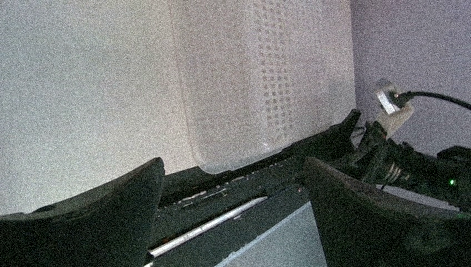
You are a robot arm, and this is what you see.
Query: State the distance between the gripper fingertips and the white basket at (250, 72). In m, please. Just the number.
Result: 0.156
